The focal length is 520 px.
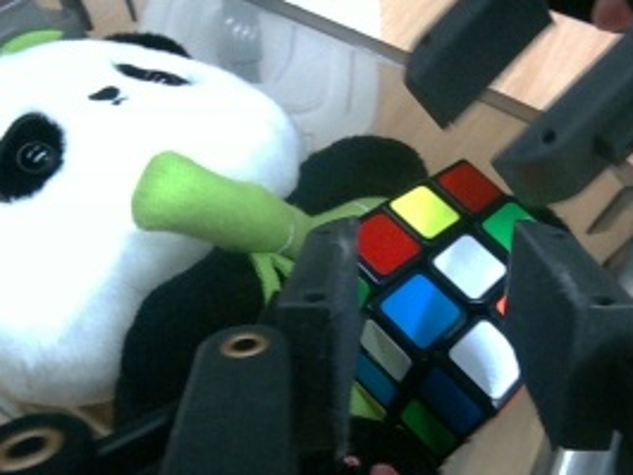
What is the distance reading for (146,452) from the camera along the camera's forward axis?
0.068m

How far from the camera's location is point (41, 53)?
174mm

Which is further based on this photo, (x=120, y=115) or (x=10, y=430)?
(x=120, y=115)

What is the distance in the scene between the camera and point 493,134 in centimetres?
18.2

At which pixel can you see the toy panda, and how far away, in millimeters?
[84, 211], 145 millimeters

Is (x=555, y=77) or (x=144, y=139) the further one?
(x=555, y=77)

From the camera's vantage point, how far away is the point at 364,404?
0.130 m

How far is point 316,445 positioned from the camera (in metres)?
0.077

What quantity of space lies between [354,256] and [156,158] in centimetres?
5.3

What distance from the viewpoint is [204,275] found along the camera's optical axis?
0.460 feet

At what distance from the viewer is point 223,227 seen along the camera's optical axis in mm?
125

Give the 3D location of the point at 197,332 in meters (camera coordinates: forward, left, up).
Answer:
(0.135, 0.029, -0.024)

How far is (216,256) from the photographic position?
0.468 feet

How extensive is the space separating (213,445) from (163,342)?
0.088 meters

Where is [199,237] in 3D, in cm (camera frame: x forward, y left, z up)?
(12.5, 2.6, 0.0)

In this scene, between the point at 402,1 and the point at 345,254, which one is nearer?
the point at 345,254

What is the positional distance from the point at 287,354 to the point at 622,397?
0.048 metres

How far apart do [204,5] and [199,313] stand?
140 mm
